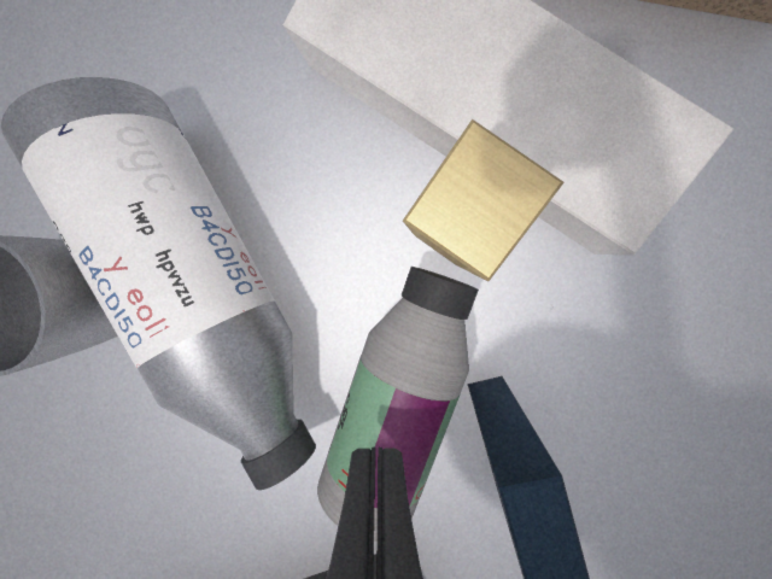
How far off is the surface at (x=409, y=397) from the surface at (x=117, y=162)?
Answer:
around 136 millimeters
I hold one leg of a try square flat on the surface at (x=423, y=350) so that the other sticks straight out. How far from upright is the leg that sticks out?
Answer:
around 25°
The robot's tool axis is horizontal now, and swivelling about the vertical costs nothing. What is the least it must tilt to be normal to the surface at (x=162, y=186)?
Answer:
around 36°
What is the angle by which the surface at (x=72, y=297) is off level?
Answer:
around 89°
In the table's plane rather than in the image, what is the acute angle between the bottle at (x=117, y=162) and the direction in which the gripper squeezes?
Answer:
around 61°
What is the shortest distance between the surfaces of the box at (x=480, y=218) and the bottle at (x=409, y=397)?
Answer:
around 6 millimeters
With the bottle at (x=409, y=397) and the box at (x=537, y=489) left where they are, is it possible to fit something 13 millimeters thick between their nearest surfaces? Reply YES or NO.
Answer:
NO
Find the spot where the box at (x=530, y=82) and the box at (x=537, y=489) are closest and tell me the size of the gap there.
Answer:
around 71 millimeters
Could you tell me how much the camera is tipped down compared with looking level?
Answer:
around 81°
